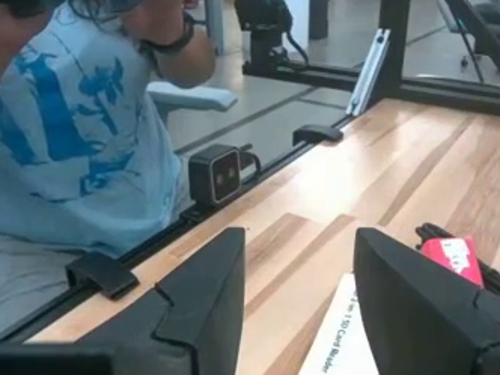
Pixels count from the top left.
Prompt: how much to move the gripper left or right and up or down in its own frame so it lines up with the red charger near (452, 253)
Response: 12.2 centimetres to the right, then 11.8 centimetres down

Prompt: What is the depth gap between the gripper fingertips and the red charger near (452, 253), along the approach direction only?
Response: 19.0 centimetres

